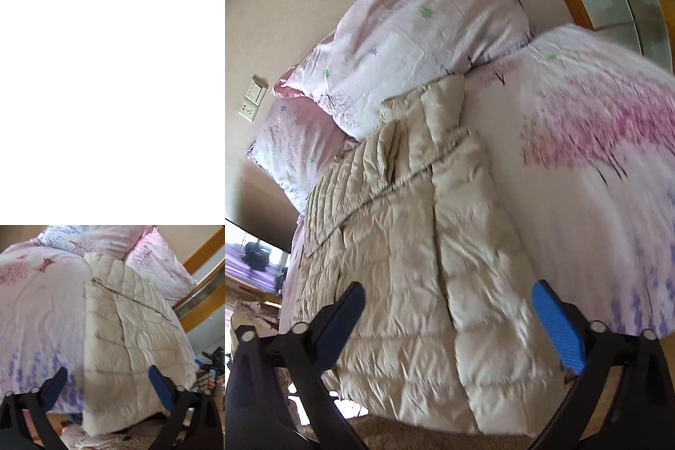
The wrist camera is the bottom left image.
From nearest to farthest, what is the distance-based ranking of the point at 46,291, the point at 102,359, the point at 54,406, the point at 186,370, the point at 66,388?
1. the point at 54,406
2. the point at 66,388
3. the point at 102,359
4. the point at 46,291
5. the point at 186,370

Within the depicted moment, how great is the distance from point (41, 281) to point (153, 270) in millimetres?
529

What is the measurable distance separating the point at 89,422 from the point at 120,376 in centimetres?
7.4

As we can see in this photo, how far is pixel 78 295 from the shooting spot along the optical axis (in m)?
0.205

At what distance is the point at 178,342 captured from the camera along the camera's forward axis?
382 mm

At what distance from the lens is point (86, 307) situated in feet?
0.585

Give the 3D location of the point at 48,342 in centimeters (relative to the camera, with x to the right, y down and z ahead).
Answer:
(-8.6, 0.6, 12.5)

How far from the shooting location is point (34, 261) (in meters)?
0.173

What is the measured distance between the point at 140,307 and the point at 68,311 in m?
0.212

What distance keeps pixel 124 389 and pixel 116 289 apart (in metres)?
0.228

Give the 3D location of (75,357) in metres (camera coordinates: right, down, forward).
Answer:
(-0.050, 0.027, 0.137)

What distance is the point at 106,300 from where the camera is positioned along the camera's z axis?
0.692 ft

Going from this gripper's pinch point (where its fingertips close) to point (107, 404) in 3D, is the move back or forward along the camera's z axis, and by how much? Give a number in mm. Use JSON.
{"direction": "back", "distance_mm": 20}

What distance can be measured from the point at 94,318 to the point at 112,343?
4.6cm

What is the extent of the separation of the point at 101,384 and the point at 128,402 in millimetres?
52

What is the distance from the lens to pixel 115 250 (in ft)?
1.177

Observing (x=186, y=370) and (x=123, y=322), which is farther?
(x=186, y=370)

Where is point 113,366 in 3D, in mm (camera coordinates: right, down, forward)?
(2, 39, 139)

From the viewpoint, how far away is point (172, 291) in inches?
21.85

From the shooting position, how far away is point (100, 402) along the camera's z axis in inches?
4.23

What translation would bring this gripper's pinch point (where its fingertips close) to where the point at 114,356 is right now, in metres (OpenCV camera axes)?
(0.009, -0.009, 0.017)

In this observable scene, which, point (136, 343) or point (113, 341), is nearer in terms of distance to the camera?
point (113, 341)

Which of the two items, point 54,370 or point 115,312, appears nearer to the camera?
point 54,370

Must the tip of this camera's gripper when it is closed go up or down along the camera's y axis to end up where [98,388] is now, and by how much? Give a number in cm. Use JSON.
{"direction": "down", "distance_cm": 2.5}

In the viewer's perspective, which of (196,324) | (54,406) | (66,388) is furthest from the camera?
(196,324)

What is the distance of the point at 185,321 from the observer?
5.284 feet

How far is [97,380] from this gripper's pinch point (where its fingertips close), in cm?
2.2
